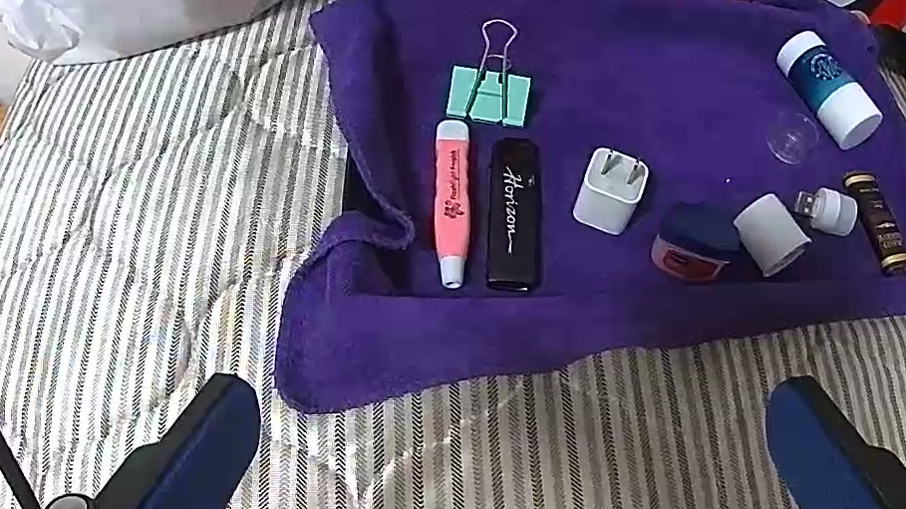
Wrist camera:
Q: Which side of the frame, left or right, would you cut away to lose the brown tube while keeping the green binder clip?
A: right
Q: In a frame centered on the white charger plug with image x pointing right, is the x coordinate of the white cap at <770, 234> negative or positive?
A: positive
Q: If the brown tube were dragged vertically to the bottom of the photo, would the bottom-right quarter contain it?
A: yes
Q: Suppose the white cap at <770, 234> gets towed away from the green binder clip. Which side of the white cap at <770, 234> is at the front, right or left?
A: right
